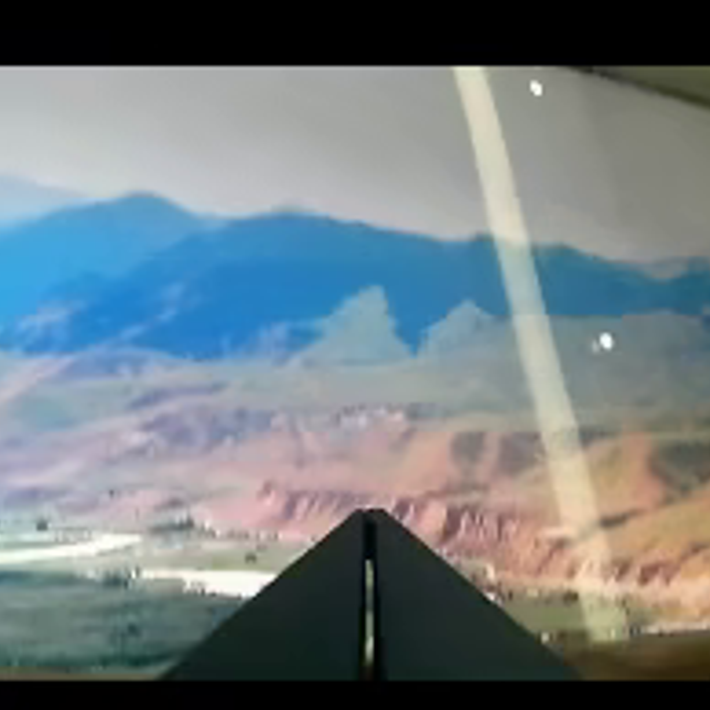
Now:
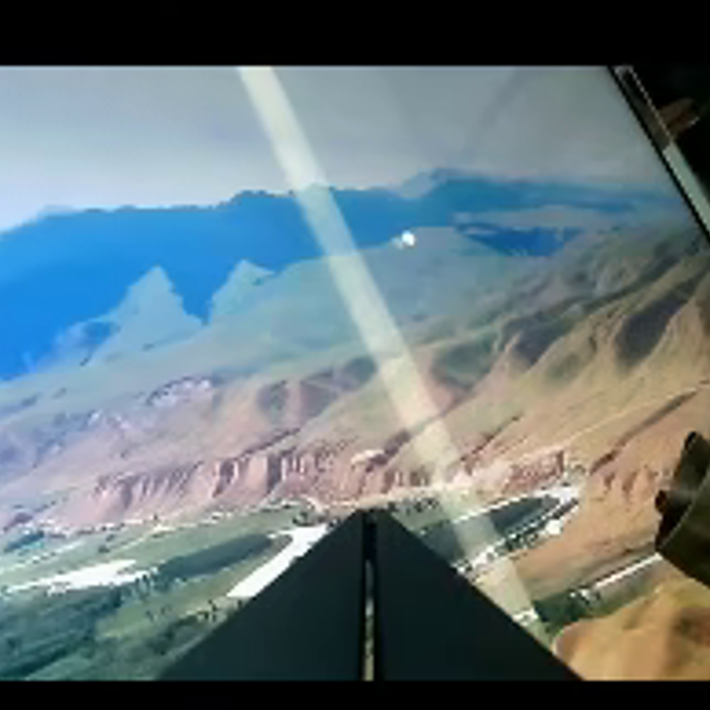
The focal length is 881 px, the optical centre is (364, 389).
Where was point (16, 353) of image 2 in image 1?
[217, 336]
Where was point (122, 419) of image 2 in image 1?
[305, 429]
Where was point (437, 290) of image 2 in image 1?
[669, 380]
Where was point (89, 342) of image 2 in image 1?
[290, 344]
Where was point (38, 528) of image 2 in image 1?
[189, 518]
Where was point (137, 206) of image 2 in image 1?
[369, 224]
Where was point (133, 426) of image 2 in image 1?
[314, 439]
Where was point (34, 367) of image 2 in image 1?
[228, 356]
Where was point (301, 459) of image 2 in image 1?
[485, 518]
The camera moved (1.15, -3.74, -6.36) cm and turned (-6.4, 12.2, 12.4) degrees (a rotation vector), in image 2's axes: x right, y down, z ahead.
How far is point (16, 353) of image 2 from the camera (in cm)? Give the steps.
In image 1: (217, 336)
Lens distortion: small
With the camera's turn undone = (217, 336) rotated by (6.4, -12.2, -12.4) degrees = (-8, 287)
Disparity in y = 287 - 353 = -66 px
Pixels from centre = 287 - 389 = -102 px
Depth = (focal length * move down - pixels from centre * move ahead) / disparity = (881 * (-3.74) - (-102) * (-6.36)) / (-66) = (-3294.94 - 648.72) / (-66) = -3943.66 / (-66) = 59.8 cm
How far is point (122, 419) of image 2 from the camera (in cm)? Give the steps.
In image 1: (305, 429)
Lens distortion: small
With the camera's turn undone = (305, 429) rotated by (6.4, -12.2, -12.4) degrees = (112, 364)
Disparity in y = 364 - 419 = -55 px
Pixels from centre = 364 - 389 = -25 px
Depth = (focal length * move down - pixels from centre * move ahead) / disparity = (881 * (-3.74) - (-25) * (-6.36)) / (-55) = (-3294.94 - 159) / (-55) = -3453.94 / (-55) = 62.8 cm
